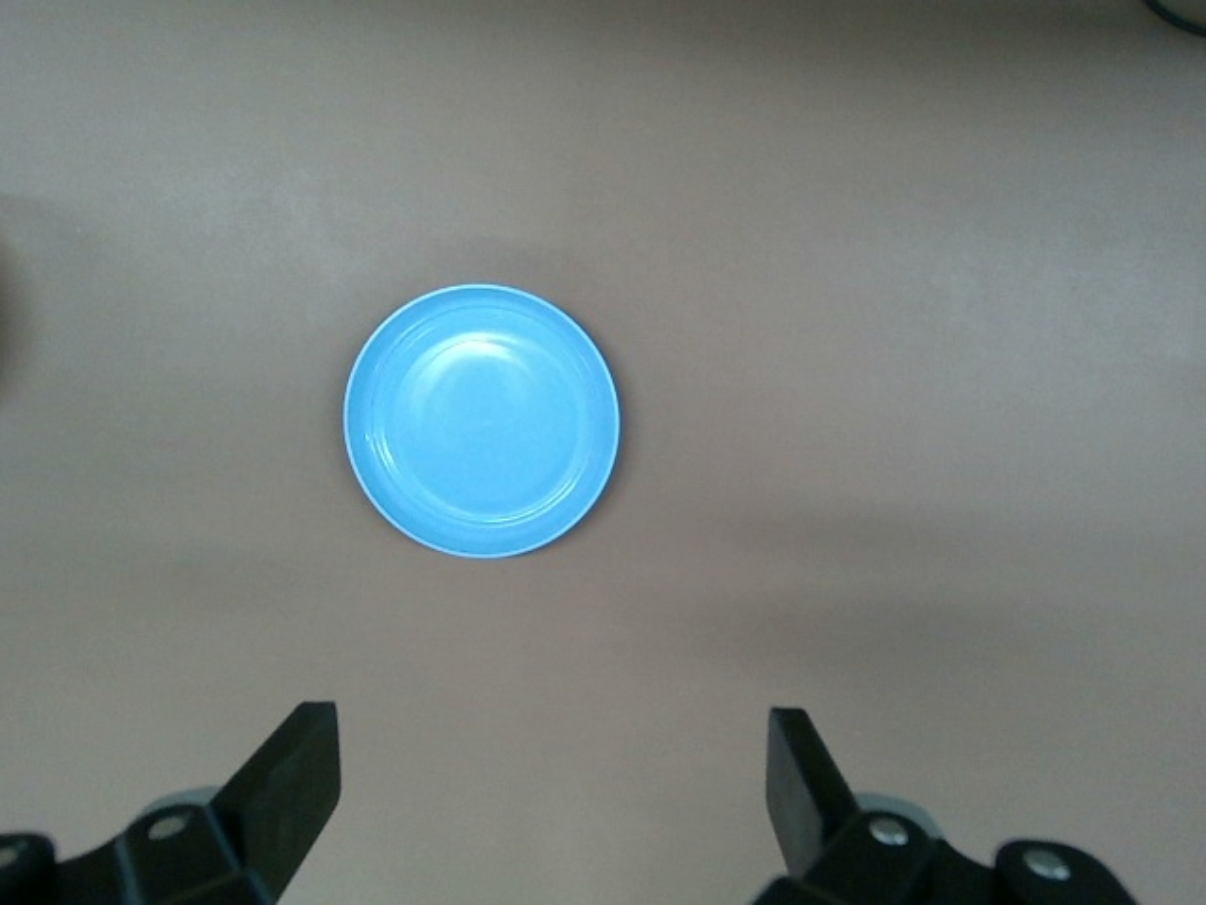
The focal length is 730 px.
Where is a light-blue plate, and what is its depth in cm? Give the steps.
Location: (479, 404)
Endpoints: (345, 421), (619, 421)
Size in pixels = 619 − 345 = 274 px
True size ≈ 19.9 cm
Depth = focal length × true size ÷ size in pixels = 730 × 19.9 ÷ 274 = 53.0 cm
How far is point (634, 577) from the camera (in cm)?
56.7
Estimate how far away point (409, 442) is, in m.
0.54
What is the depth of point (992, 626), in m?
0.57
